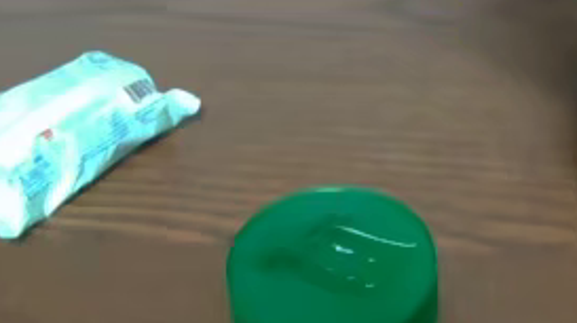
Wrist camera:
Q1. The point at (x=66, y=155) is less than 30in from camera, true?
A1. Yes

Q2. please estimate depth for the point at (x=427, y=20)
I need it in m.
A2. 0.505m

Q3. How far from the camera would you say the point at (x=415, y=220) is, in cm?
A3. 21.8cm

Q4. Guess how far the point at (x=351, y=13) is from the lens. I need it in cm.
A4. 52.4cm

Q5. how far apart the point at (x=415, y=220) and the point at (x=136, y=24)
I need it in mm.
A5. 372mm

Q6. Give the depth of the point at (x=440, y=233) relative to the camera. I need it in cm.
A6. 33.2cm

